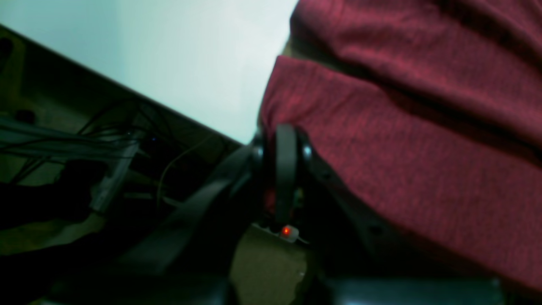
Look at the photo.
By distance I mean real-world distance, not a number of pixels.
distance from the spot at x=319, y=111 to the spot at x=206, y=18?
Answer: 0.082 metres
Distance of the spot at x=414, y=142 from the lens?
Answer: 0.138 metres
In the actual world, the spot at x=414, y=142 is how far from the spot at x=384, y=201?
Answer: 0.040 metres
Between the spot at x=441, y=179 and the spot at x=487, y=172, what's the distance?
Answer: 0.036 metres
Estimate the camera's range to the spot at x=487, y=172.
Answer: 0.147 metres
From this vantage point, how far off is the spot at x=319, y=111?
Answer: 0.132 metres
